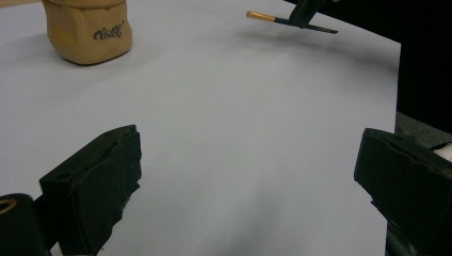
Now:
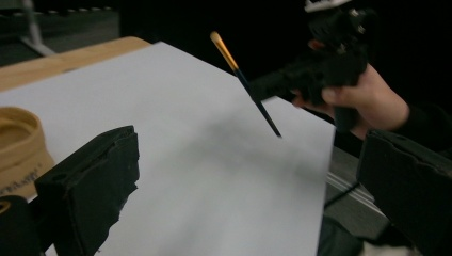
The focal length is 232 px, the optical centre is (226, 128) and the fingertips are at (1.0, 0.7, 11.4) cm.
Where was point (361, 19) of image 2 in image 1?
out of view
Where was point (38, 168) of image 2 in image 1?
[122, 24]
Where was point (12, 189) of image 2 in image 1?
[101, 36]
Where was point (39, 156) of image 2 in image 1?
[123, 13]
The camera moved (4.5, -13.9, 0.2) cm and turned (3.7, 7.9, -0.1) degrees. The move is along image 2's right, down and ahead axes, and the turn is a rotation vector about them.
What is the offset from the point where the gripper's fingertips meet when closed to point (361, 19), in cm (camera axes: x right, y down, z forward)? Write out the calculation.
In image 1: out of view, so can't triangulate
Depth ≈ 24.0 cm
Right of the camera ≈ 14.2 cm
Down from the camera ≈ -11.4 cm
Offset = (right, down, depth) - fingertips = (14.2, -11.4, 24.0) - (1.0, 0.7, 11.4) = (13.2, -12.1, 12.6) cm
Would closing now pinch that exact spot? no
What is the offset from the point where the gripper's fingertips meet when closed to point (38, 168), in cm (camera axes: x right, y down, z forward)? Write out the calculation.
In image 1: (122, 24)
Lens distortion: small
With the camera's turn undone = (122, 24) rotated by (-3.7, -7.9, 0.1) degrees = (85, 34)
Shift in y = 34 - 168 = -134 px
Pixels from centre = 34 - 128 = -94 px
Depth = (focal length × move down - pixels from centre × move ahead) / shift = (232 × (-13.9) - (-94) × 0.2) / (-134) = (-3224.8 - (-18.8)) / (-134) = -3206 / (-134) = 23.9 cm
Right of the camera = (x - centre x) × depth / focal length = (38 - 226) × 23.9 / 232 = -19.4 cm
Down from the camera = (y - centre y) × depth / focal length = (168 - 128) × 23.9 / 232 = 4.1 cm
Offset = (right, down, depth) - fingertips = (-19.4, 4.1, 23.9) - (1.0, 0.7, 11.4) = (-20.4, 3.4, 12.5) cm
Would closing now pinch that exact spot? no
